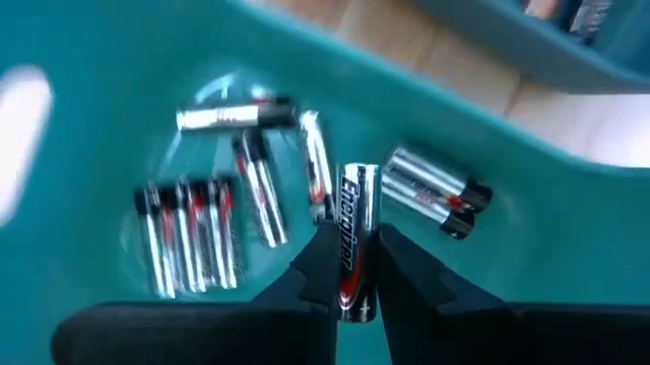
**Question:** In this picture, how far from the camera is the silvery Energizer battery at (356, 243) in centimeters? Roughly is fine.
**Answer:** 10 centimetres.

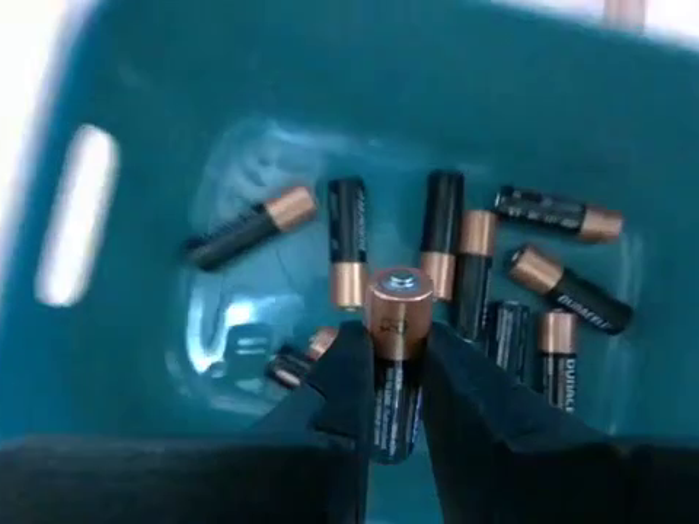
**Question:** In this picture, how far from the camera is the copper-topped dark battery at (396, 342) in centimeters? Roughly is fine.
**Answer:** 10 centimetres.

